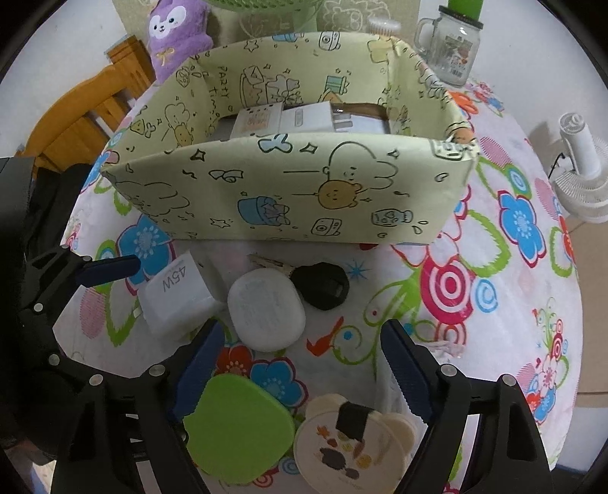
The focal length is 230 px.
1. Check whether the distance from the camera to the pale yellow cartoon-print storage box seen at column 288, row 198 exceeds 25 centimeters. Return a boolean.
False
2. Work out whether the green case seen at column 239, row 429 or the cream bear-shaped case seen at column 353, row 445 is the more distant one.
The green case.
3. Give the depth of the white oval case seen at column 265, row 308 relative to the camera.
13.8 centimeters.
4. Find the depth of the black key seen at column 323, row 285.
15.3 centimeters.
5. Compare the depth of the spot at column 441, row 119 and the spot at column 290, row 90. Which is farther?
The spot at column 290, row 90.
